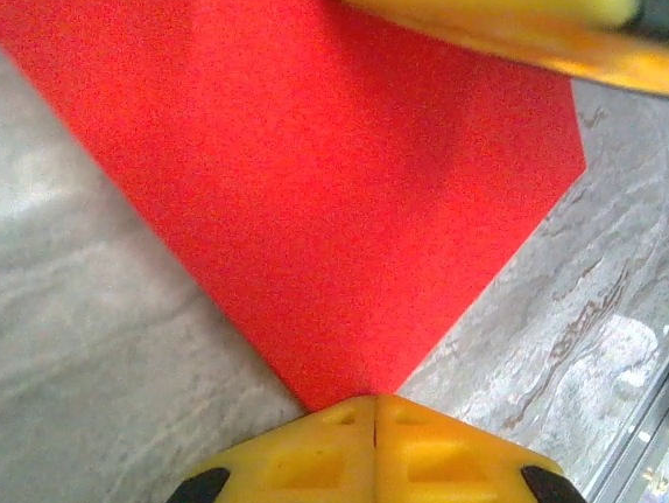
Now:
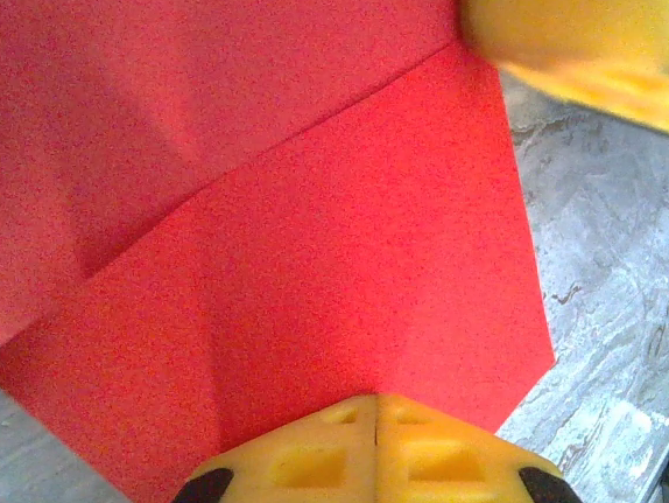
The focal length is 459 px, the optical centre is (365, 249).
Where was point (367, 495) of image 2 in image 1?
on the gripper
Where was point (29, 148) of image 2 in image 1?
out of view
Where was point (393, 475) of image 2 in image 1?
on the gripper
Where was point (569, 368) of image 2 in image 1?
[592, 209]
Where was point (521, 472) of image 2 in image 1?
on the gripper
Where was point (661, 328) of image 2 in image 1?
out of view
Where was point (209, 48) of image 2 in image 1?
out of view
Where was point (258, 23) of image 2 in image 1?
out of view
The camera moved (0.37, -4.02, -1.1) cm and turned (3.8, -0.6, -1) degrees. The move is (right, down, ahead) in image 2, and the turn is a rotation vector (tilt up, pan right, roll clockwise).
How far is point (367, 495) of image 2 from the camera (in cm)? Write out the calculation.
Same point in image 1: it moves with the camera, so can't triangulate
Depth ≈ 5.7 cm
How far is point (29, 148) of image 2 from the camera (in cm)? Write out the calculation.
Same point in image 1: out of view, so can't triangulate
Depth ≈ 5.2 cm
